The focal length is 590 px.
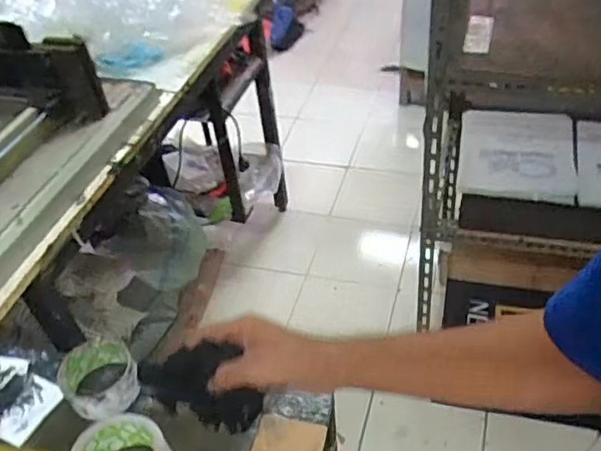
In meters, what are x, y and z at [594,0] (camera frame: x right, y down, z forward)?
(0.587, -0.441, 1.222)

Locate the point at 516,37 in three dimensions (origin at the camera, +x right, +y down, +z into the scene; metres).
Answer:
(0.396, -0.336, 1.118)

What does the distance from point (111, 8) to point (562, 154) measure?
3.522ft

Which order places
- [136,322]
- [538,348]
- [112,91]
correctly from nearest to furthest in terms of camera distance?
[538,348], [112,91], [136,322]

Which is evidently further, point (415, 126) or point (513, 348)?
point (415, 126)

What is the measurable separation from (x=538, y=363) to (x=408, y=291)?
1.36 meters

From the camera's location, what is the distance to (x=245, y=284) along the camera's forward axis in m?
1.85

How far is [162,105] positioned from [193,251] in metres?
0.55

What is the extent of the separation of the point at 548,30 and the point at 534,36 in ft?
0.14

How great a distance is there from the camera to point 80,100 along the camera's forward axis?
1160 millimetres

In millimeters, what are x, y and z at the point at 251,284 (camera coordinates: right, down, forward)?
(-151, 189, 1850)

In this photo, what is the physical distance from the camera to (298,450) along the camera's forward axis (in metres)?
0.62

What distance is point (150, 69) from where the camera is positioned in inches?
53.89

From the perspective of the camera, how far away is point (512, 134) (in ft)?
5.00

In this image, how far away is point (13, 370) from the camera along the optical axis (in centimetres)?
72.6

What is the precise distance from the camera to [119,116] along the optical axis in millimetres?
1182

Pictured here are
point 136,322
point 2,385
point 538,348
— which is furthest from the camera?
point 136,322

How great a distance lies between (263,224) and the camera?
2.31 m

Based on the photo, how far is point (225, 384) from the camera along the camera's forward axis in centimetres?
49.7

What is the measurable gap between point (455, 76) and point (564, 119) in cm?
63.2

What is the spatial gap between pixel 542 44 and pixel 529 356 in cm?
86.4

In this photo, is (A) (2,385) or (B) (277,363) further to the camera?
(A) (2,385)
